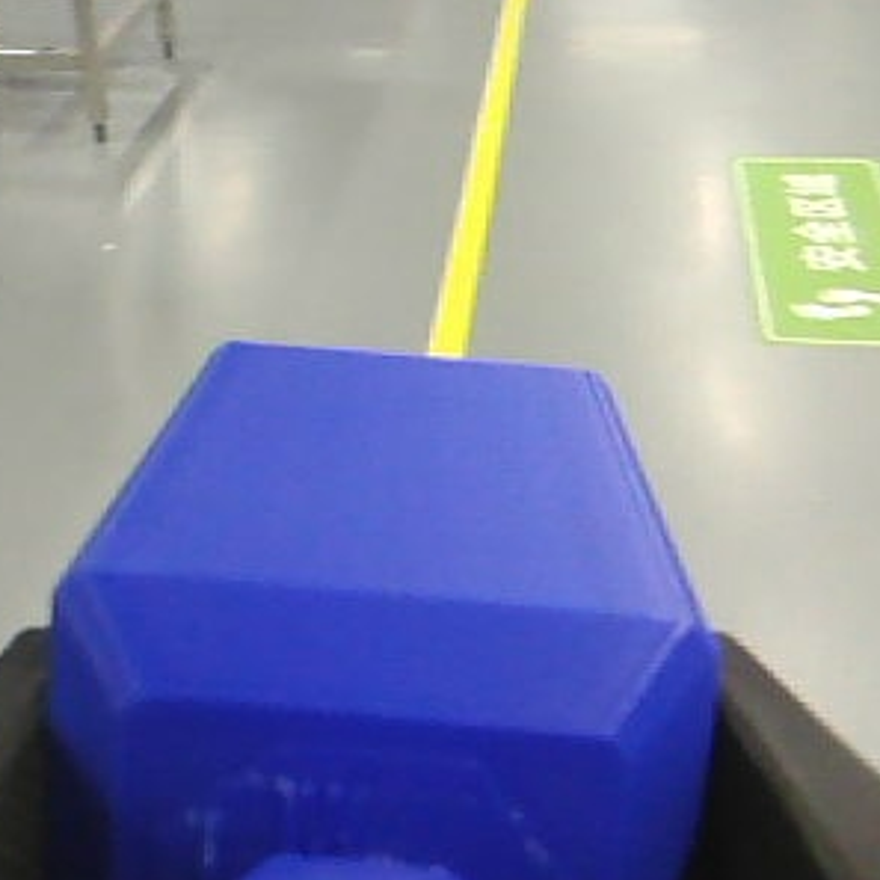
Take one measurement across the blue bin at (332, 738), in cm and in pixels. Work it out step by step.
Real size ≈ 4.4 cm
Edges: (54, 736), (709, 741)
Size in the image = sqrt((709 - 54)^2 + (741 - 736)^2) = 655 px
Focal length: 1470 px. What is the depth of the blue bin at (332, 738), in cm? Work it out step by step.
Distance from the camera = focal length * real size / size in the image = 1470 * 4.4 / 655 = 9.9 cm
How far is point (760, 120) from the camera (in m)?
3.056
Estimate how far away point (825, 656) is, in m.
1.615
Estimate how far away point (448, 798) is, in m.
0.090
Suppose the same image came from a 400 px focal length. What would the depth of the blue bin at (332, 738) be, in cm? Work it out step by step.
Distance from the camera = focal length * real size / size in the image = 400 * 4.4 / 655 = 2.7 cm
